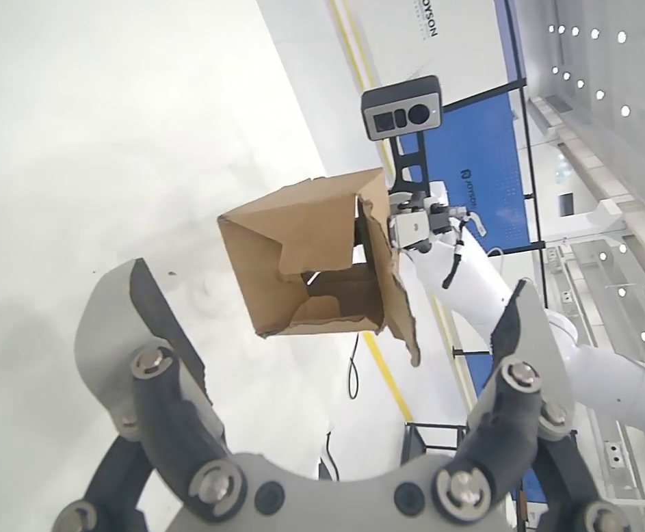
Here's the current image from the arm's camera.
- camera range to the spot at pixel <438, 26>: 220.2 cm.
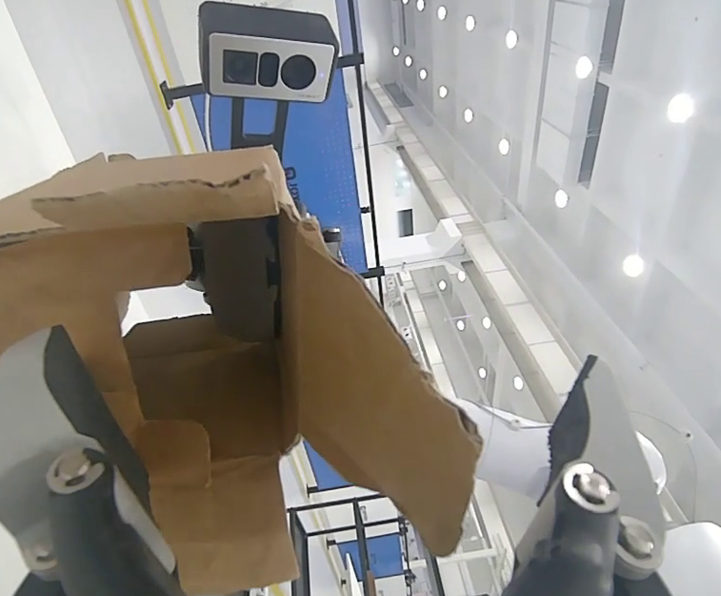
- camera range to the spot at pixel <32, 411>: 7.8 cm.
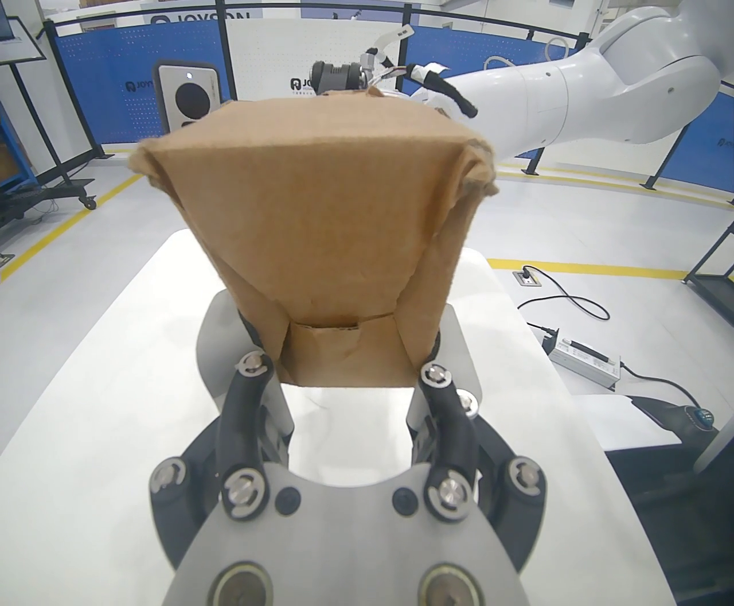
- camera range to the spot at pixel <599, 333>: 121.3 cm.
